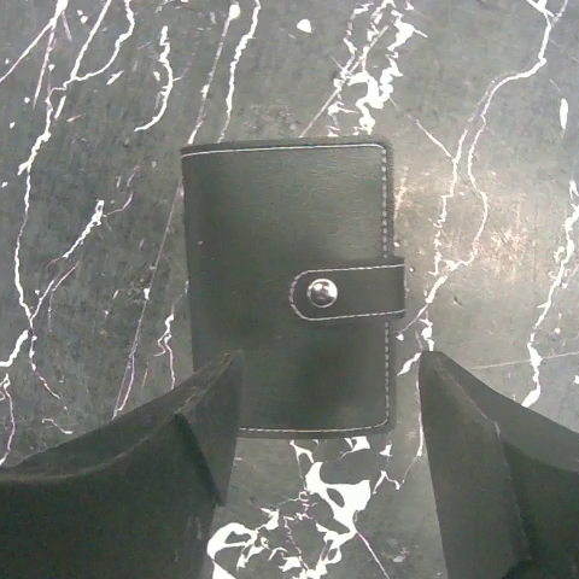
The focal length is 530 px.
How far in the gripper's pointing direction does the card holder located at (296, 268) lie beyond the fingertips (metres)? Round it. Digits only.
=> 0.05
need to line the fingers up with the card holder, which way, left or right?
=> left
